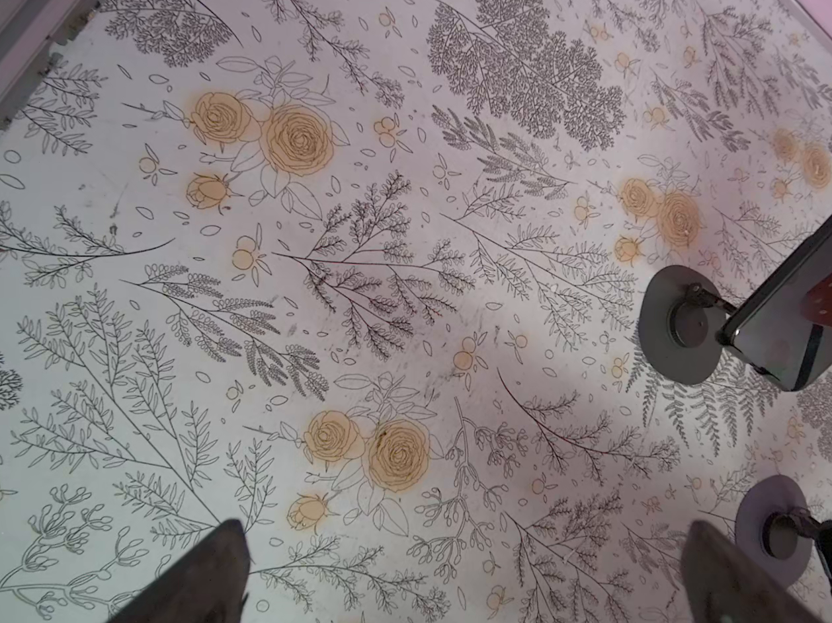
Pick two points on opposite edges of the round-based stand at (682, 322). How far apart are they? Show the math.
Actual size ≈ 7.9 cm
Opposite edges: (671, 378), (693, 270)
Size in pixels = √((693 − 671)² + (378 − 270)²) = 110 px
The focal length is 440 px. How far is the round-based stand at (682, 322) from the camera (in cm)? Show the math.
Distance = focal length × actual size ÷ size in pixels = 440 × 7.9 ÷ 110 = 31.6 cm
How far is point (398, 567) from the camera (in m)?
0.253
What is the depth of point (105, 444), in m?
0.214
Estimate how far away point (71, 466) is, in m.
0.209
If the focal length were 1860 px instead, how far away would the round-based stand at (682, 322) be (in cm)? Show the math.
Distance = focal length × actual size ÷ size in pixels = 1860 × 7.9 ÷ 110 = 133.6 cm
